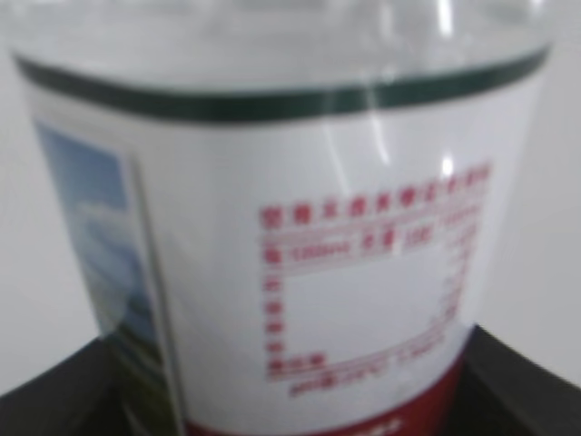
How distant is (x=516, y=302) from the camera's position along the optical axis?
1.019ft

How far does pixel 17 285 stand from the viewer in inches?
14.46

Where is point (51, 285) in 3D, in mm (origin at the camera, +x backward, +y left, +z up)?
(-364, 195, -68)

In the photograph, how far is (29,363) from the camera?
35.5 centimetres

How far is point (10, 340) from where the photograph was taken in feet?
1.181

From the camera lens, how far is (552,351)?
12.04 inches

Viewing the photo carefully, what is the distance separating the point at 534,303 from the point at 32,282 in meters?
0.382

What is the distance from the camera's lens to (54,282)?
36.4cm

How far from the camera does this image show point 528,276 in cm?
31.0

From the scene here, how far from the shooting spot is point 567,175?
0.304 meters

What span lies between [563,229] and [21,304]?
41.4cm

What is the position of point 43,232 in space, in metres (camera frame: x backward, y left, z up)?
(-0.374, 0.207, -0.026)

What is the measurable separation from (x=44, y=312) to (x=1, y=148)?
0.490ft

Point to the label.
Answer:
[300, 273]
